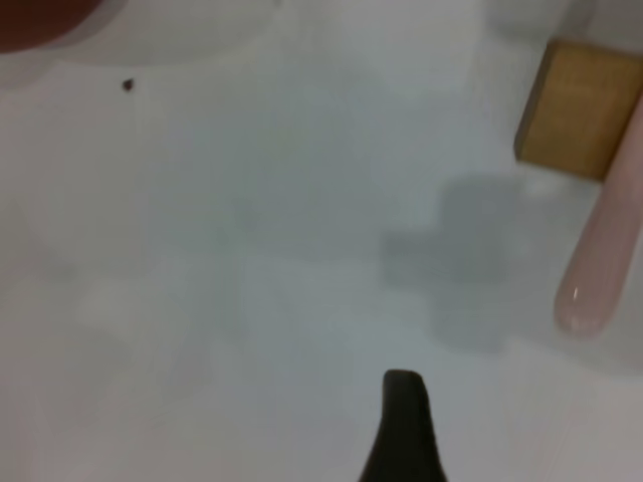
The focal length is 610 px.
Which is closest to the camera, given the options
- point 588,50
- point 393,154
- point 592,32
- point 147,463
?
point 588,50

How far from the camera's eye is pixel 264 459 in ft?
0.796

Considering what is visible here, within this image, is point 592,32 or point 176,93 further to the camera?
point 176,93

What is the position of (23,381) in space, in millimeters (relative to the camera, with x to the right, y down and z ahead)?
(-125, 58, 263)

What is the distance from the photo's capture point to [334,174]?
0.673 feet

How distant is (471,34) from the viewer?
0.184 metres

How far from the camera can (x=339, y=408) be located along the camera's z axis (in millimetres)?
228

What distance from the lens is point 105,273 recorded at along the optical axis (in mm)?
238

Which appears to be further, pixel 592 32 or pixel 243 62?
pixel 243 62

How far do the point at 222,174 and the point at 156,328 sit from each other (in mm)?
69

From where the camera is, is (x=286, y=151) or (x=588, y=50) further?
(x=286, y=151)

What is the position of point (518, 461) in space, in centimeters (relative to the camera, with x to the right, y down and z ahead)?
(7.1, 7.5, 21.5)

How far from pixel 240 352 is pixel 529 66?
14.1 cm

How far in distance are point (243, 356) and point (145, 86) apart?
0.105 meters

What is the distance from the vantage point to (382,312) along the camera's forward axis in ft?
0.701

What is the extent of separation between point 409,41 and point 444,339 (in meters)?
0.099

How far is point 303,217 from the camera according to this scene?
212 millimetres

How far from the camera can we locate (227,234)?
0.221 m

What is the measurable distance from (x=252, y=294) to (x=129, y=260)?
50mm

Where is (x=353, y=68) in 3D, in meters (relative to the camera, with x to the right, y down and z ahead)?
(0.012, -0.056, 0.195)

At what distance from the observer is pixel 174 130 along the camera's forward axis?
0.215m

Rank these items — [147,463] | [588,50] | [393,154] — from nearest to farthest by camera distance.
[588,50], [393,154], [147,463]

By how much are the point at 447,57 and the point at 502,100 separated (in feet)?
0.070
